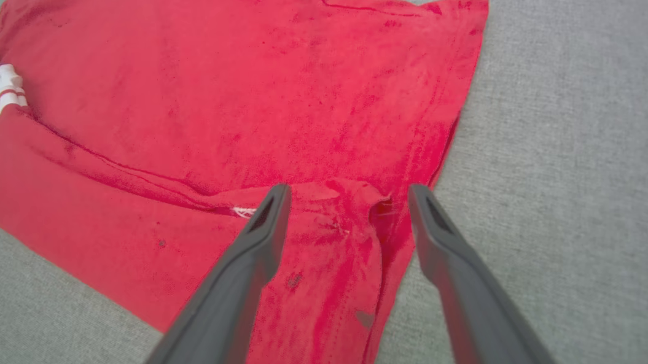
[request] I'm trying to figure out if the garment located at (230, 80) or the spot at (262, 277) is closer to the camera. Which?
Options: the spot at (262, 277) | the garment located at (230, 80)
[reply] the spot at (262, 277)
[request] How far is the spot at (268, 345) to the garment located at (230, 80)?
Options: 97 cm | 29 cm | 53 cm | 16 cm
[reply] 16 cm
[request] What depth does the camera see the spot at (473, 10) at?
Options: 18 cm | 10 cm
[reply] 18 cm
[request] Estimate how far the spot at (46, 89) lies from the spot at (500, 8) in the physical scene.
Options: 7 cm | 16 cm | 3 cm | 34 cm
[reply] 34 cm
[request] Determine whether the spot at (500, 8) is positioned farther from the camera than the spot at (268, 345).
Options: Yes | No
[reply] Yes
[request] Please identify which of the spot at (77, 301) and the spot at (46, 89) is nearest the camera.
Options: the spot at (77, 301) | the spot at (46, 89)
[reply] the spot at (77, 301)
